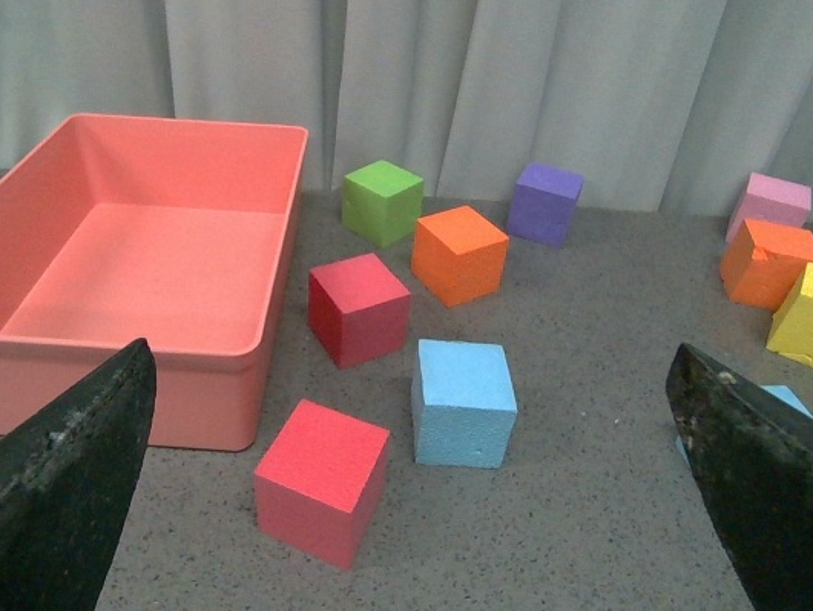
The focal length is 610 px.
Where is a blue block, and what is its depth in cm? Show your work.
Location: (465, 407)
Opposite edges: (460, 466), (467, 342)
Size in the image = √((467 - 460)² + (466 - 342)²) = 124 px
Real size ≈ 8.3 cm
Distance = focal length · real size / size in the image = 610 · 8.3 / 124 = 40.8 cm
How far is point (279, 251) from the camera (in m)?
0.432
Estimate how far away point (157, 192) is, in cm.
66.8
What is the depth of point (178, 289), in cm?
55.8
